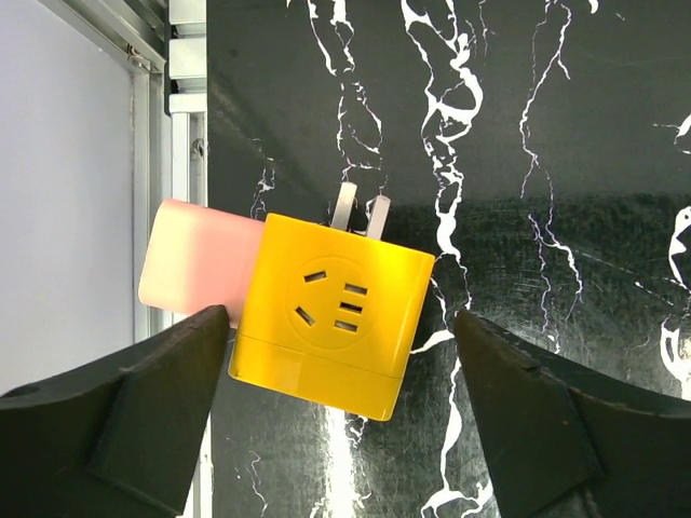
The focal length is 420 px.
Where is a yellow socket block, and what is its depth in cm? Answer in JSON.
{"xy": [337, 296], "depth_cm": 14.1}
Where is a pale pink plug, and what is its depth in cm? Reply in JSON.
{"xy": [202, 250], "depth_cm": 15.5}
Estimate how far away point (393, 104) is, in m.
0.198
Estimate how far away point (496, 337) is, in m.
0.109
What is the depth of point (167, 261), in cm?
15.6
